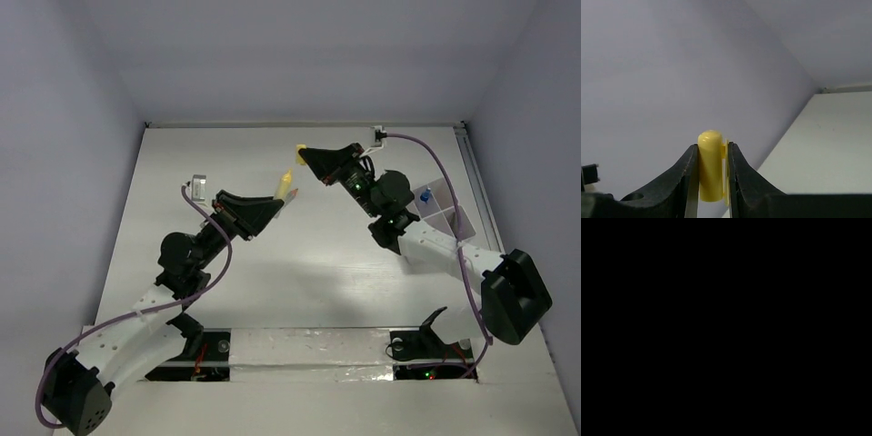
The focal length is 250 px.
Estimate depth: the matching yellow cap at pixel column 709, row 166. Give it in m.
=> approx. 0.108 m
Straight-line distance, pixel column 637, row 14 to the matching yellow cap at pixel column 709, row 166 (m)?
=> approx. 0.656 m
How far does pixel column 637, row 14 lie from the point of view of this shot (m)?
=> approx. 0.655 m
